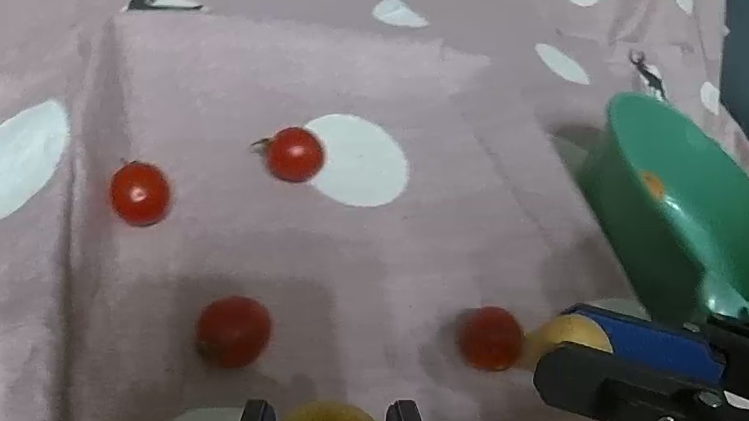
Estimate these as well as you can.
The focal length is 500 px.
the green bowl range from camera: 13.3 inches
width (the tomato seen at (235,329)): 1.1 inches
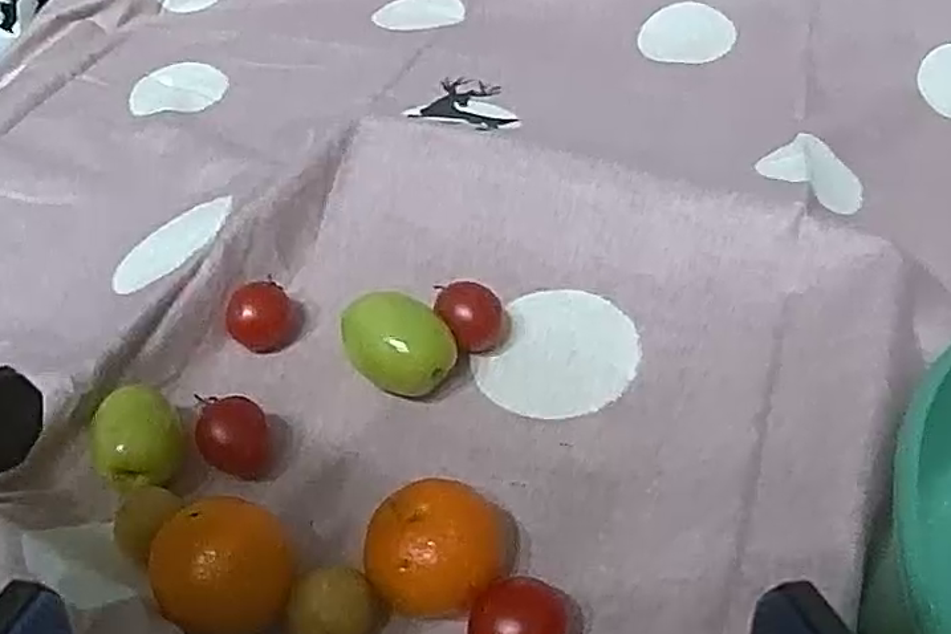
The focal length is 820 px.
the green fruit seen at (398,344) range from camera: 11.8 inches
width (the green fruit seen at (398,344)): 1.8 inches
